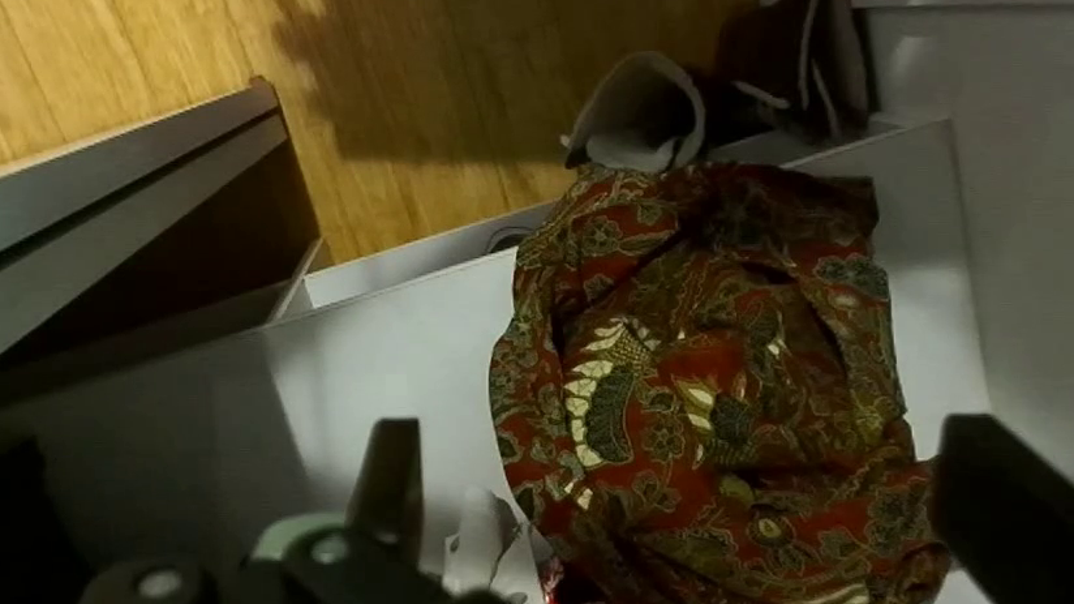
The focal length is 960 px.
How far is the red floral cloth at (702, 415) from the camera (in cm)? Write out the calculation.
Physical span ≈ 33.3 cm
Opposite edges: (503, 457), (896, 375)
Span in pixels = √((896 - 503)² + (457 - 375)²) = 401 px
Distance = focal length · physical span / span in pixels = 960 · 33.3 / 401 = 79.7 cm
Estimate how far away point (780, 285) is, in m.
0.821
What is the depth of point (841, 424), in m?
0.754
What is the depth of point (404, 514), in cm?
12.7
